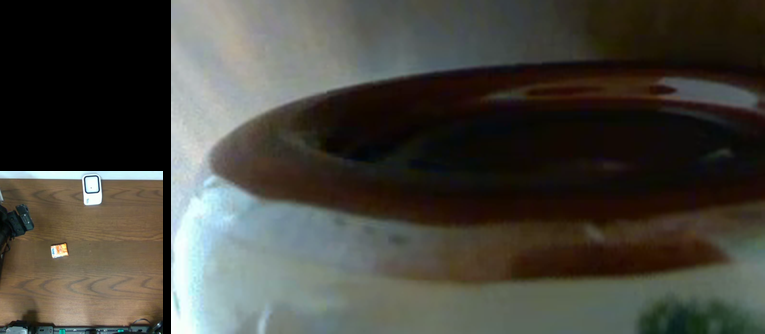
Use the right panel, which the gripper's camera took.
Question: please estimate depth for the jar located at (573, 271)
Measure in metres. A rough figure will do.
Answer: Close to 0.04 m.

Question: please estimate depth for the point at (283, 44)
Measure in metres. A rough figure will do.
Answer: Close to 0.13 m.

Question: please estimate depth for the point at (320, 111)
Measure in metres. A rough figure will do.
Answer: Close to 0.10 m.

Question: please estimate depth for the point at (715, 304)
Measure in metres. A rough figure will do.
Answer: Close to 0.04 m.

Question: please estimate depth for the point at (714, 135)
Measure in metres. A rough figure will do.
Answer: Close to 0.08 m.

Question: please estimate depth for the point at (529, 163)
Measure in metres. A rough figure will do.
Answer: Close to 0.09 m.

